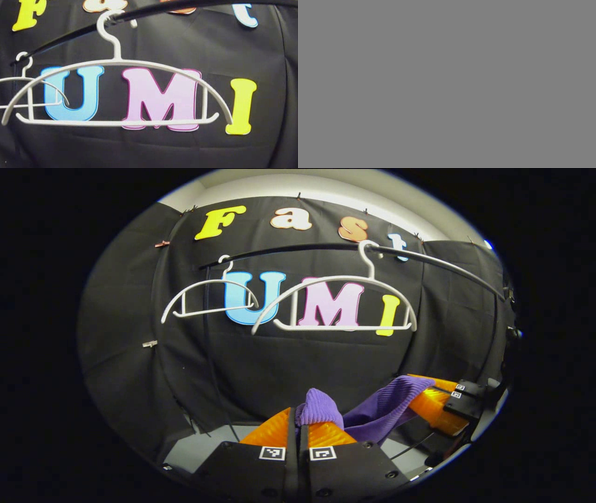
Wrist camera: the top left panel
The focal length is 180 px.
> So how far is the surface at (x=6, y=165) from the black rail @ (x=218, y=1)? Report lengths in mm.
roughly 1222 mm
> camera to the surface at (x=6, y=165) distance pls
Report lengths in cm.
roughly 66.9 cm
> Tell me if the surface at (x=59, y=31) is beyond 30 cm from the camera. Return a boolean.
true
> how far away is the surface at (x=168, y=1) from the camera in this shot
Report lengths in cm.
roughly 20.1 cm
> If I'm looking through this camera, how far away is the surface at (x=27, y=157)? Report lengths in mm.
roughly 707 mm
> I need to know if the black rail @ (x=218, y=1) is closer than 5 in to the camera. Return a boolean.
false
